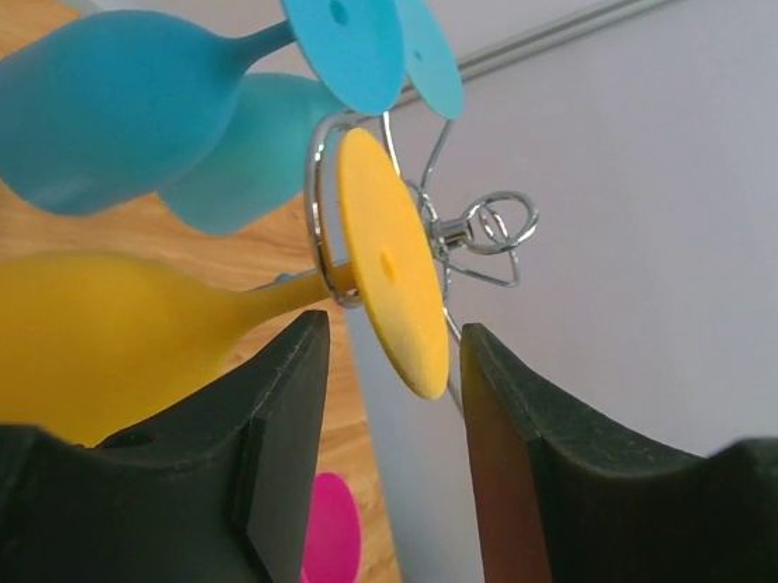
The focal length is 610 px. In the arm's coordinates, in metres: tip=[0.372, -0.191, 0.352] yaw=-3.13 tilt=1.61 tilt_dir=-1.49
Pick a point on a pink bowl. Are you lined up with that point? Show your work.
Pink bowl: at (340, 509)
Where the gripper would land if it went straight down: (391, 327)
Error right in the image ~ 0.274 m (as if seen from straight overhead; perspective puts the point's pixel left of the landing spot)
Error up in the image ~ 0.085 m (as if seen from straight overhead; perspective puts the point's pixel below the landing spot)
Image right, in the arm's axes = (cos(yaw), sin(yaw)) = (cos(-3.13), sin(-3.13)) = (-1.000, -0.012)
Image up, in the arm's axes = (-sin(yaw), cos(yaw)) = (0.012, -1.000)
Move = error right * image right + error up * image up = 0.274 * (-1.000, -0.012) + 0.085 * (0.012, -1.000) = (-0.273, -0.088) m
Target = tip + move = (0.372, -0.191) + (-0.273, -0.088) = (0.099, -0.279) m
Length of the move = sqrt((-0.273)**2 + (-0.088)**2) = 0.287 m
Lined up (within 0.02 m)? 0.287 >= 0.02, so no
